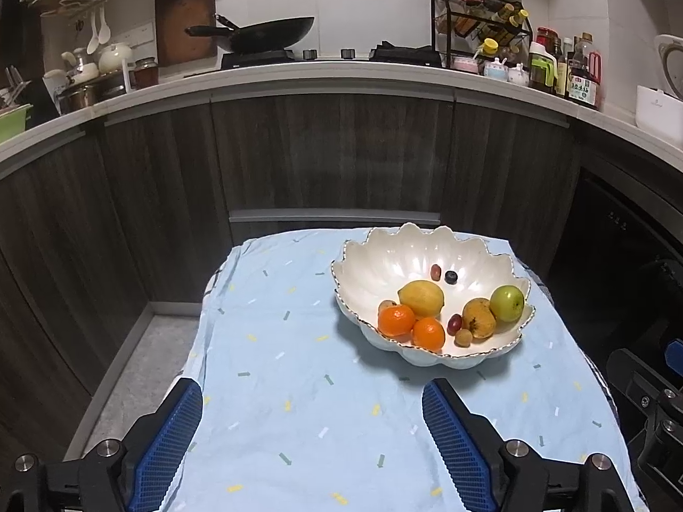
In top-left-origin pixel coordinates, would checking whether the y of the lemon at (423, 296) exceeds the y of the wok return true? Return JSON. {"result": "yes"}
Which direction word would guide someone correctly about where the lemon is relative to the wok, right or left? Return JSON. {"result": "right"}
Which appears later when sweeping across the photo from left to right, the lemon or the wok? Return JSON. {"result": "the lemon"}
